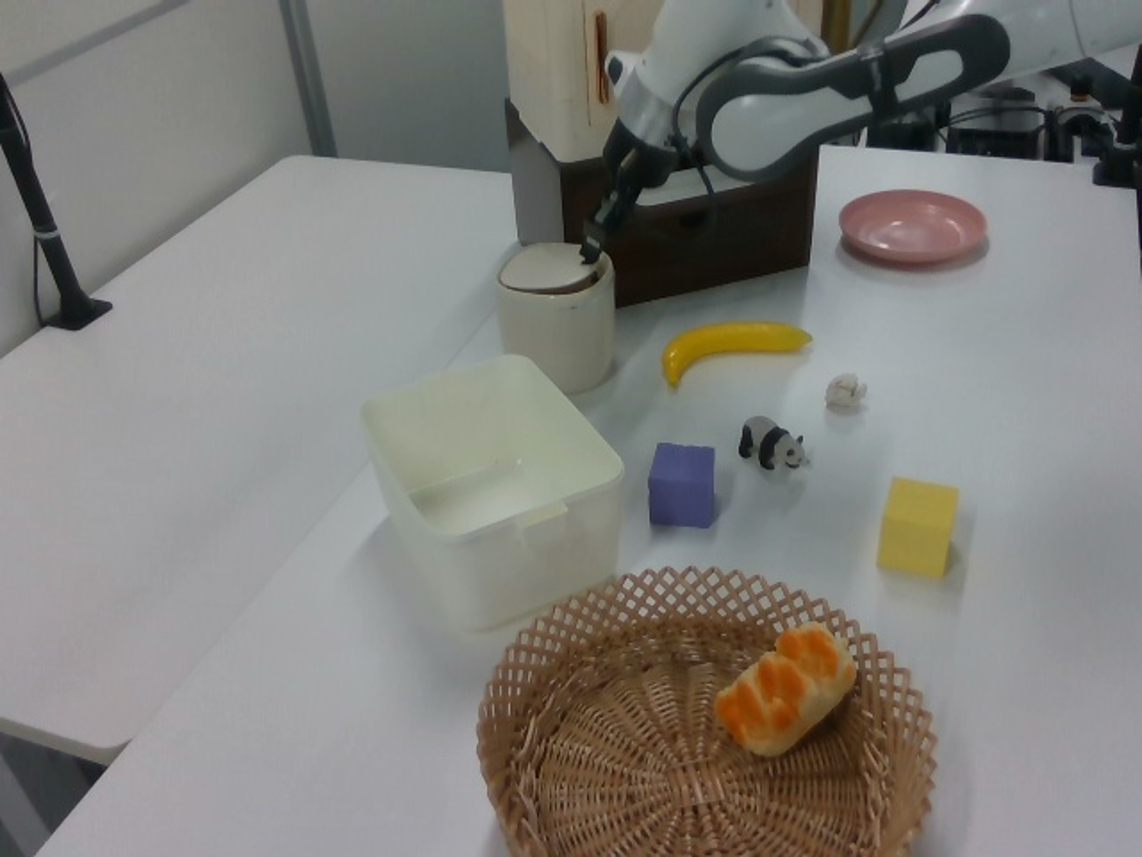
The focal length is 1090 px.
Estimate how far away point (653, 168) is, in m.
1.090
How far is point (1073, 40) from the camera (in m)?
0.862
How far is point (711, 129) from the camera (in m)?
0.945
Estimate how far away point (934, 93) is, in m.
0.882
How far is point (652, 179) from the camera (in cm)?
110.1
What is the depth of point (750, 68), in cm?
93.3
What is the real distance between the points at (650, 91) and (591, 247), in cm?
21.1
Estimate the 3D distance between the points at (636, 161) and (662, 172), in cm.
3.2
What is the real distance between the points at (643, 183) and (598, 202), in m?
0.068
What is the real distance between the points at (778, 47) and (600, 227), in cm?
25.4
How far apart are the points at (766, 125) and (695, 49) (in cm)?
12.3
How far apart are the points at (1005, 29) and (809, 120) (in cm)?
16.2
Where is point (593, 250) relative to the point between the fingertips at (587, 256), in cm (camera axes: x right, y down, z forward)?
0.6, -0.2, -2.4
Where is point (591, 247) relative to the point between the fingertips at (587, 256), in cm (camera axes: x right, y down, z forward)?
0.4, -0.6, -2.6
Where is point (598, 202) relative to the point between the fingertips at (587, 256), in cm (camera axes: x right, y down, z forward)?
1.0, -4.6, -6.7
